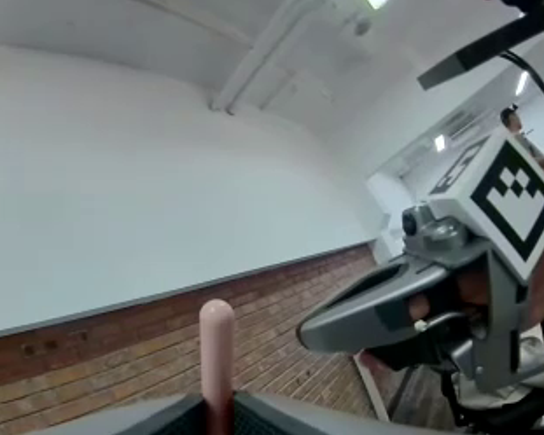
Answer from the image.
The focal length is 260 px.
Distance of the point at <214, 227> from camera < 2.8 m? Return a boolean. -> True
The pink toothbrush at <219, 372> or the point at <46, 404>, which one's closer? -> pink toothbrush at <219, 372>
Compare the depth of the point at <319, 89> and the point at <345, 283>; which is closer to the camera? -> point at <345, 283>
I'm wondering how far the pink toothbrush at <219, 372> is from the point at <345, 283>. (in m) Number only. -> 2.25
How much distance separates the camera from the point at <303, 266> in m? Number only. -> 1.86
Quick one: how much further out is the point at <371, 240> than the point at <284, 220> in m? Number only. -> 1.18
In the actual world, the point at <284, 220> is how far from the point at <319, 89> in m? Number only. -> 2.11
